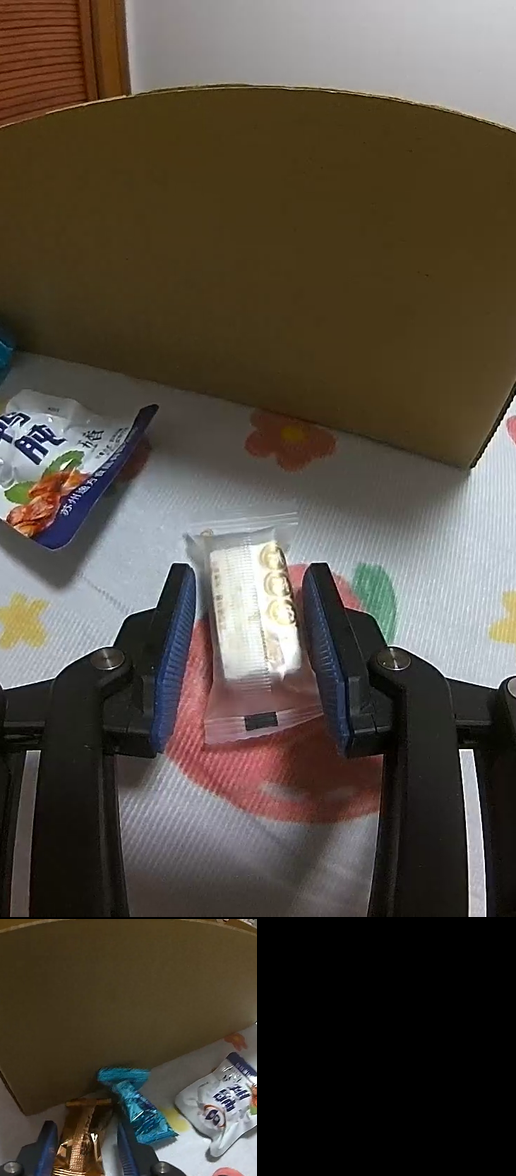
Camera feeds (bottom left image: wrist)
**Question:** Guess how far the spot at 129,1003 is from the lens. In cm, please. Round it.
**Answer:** around 11 cm

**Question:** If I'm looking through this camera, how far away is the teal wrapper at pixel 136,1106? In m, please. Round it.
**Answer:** around 0.13 m

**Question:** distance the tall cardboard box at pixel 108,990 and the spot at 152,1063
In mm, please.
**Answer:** around 91 mm

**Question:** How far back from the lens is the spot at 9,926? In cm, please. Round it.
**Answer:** around 21 cm

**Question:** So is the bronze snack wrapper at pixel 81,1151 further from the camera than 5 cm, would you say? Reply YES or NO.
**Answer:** YES

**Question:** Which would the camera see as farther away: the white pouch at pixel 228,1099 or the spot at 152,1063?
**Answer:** the spot at 152,1063

